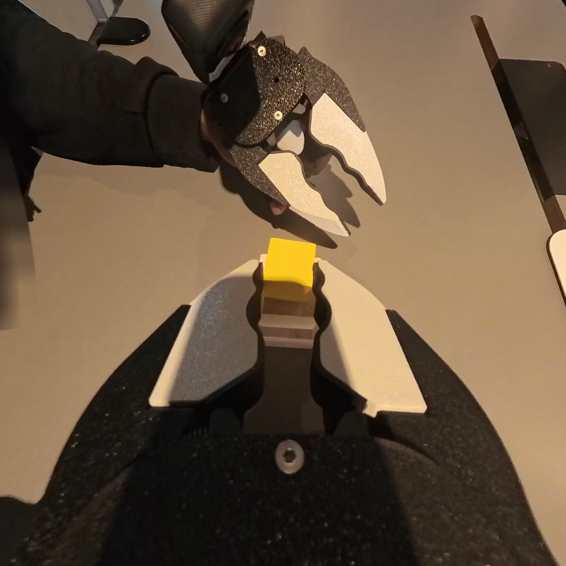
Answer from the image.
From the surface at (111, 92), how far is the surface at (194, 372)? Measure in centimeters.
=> The distance of the surface at (111, 92) from the surface at (194, 372) is about 31 cm.
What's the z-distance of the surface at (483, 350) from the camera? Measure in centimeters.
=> Along the camera's viewing axis, the surface at (483, 350) is 23 cm out.
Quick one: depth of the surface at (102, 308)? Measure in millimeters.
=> In camera coordinates, the surface at (102, 308) has a depth of 238 mm.
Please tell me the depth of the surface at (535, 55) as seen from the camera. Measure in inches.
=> The surface at (535, 55) sits 15 in from the camera.
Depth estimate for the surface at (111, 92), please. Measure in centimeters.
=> The surface at (111, 92) lies at roughly 25 cm from the camera.
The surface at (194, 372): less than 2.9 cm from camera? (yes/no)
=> No
